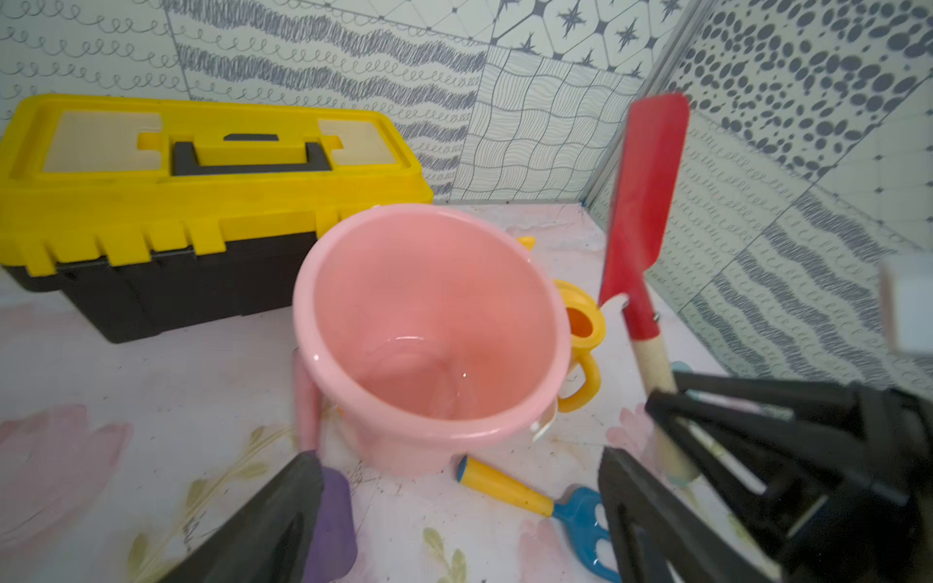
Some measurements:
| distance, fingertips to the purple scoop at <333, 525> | 10.5 inches |
